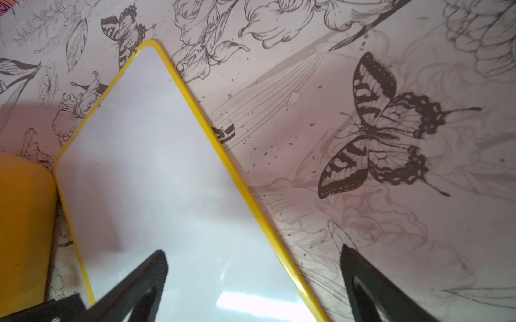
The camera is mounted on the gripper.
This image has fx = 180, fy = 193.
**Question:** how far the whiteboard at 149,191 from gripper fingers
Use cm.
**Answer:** I'd put it at 13.2 centimetres.

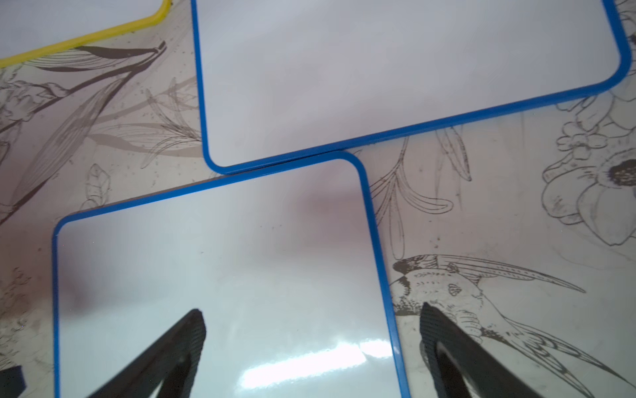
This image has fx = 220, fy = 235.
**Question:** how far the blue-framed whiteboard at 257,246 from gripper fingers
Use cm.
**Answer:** I'd put it at 9.6 centimetres.

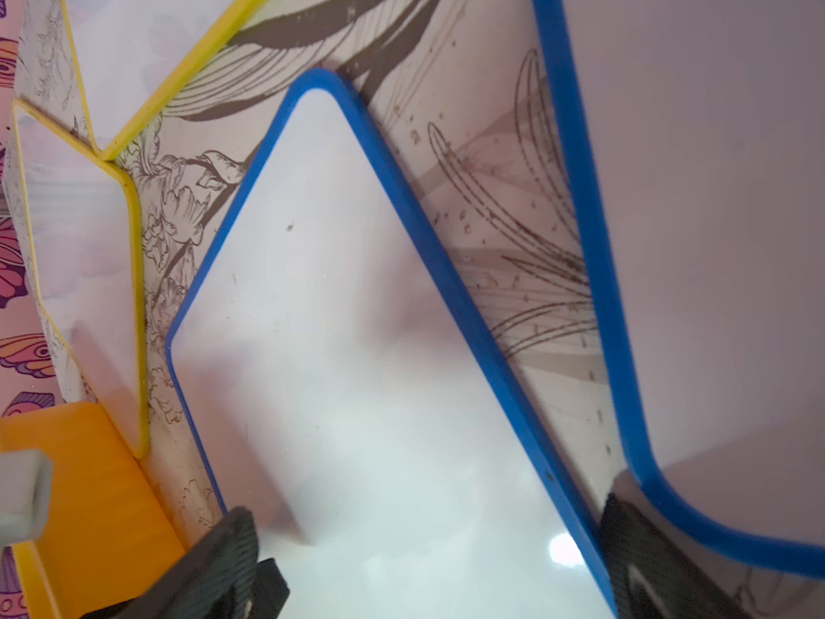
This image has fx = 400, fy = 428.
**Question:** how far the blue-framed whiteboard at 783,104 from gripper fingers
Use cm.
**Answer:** I'd put it at 10.4 centimetres.

